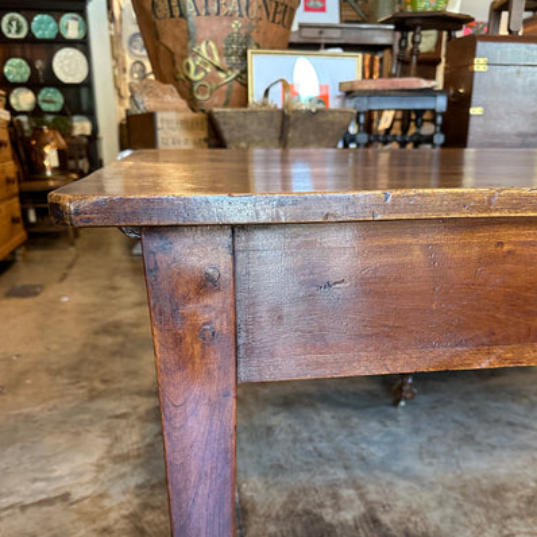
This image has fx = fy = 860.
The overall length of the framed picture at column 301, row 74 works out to 0.37 m.
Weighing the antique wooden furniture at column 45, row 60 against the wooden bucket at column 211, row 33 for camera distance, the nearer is the wooden bucket.
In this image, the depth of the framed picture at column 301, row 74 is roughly 2.77 m.
